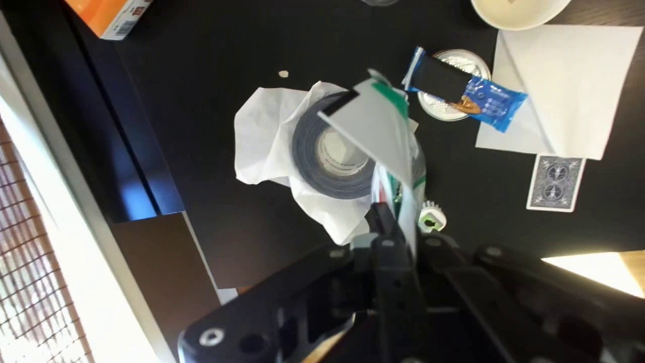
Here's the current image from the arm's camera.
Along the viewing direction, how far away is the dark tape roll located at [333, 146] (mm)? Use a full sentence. The estimated depth of the dark tape roll located at [333, 146] from the camera is 548 millimetres.
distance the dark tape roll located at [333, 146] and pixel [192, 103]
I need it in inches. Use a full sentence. The real-world distance between the dark tape roll located at [333, 146] and pixel [192, 103] is approximately 9.8 inches.
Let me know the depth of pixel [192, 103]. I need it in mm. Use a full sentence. The range from the camera to pixel [192, 103] is 607 millimetres.
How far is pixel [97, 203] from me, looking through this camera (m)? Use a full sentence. The z-distance from the camera to pixel [97, 203] is 1.104 metres.
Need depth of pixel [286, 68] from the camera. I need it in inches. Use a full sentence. Pixel [286, 68] appears at a camera distance of 21.7 inches.
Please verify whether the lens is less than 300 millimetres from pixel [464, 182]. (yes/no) no
